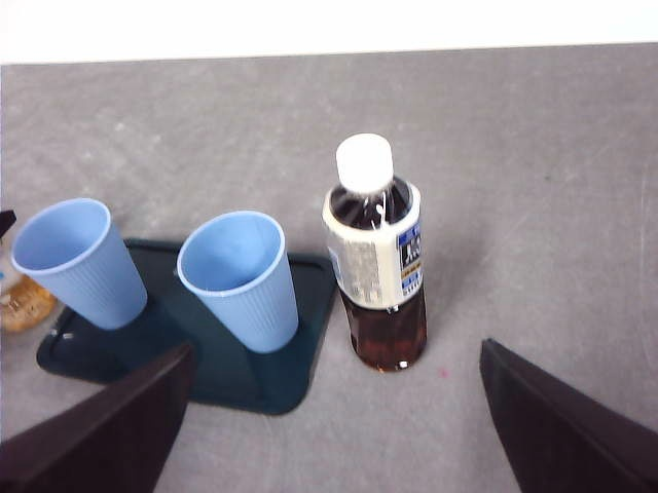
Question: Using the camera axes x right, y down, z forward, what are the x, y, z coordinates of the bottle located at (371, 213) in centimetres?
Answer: (1.9, -1.8, 26.2)

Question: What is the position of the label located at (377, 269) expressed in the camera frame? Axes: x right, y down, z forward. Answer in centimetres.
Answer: (2.5, 1.5, 28.2)

